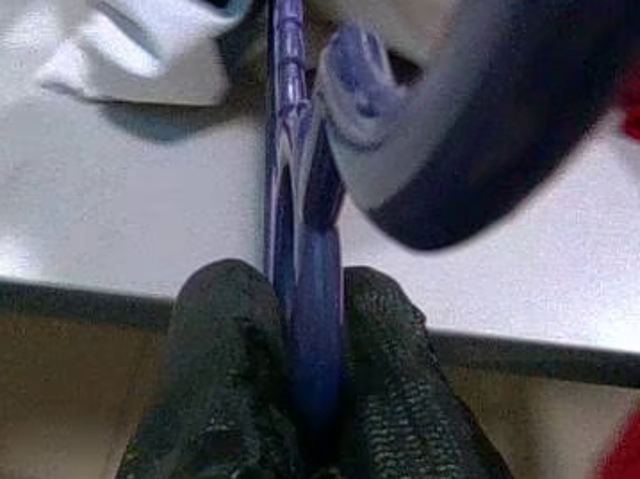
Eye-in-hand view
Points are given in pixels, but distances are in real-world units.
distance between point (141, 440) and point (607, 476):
0.20 m
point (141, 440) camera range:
0.06 m
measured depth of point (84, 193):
0.23 m
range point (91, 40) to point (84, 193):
0.05 m
